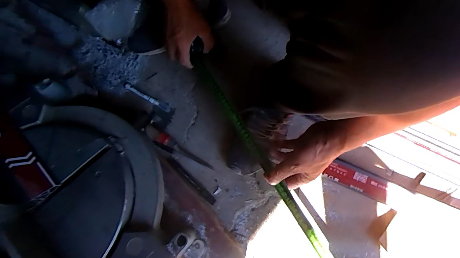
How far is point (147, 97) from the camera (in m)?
0.599
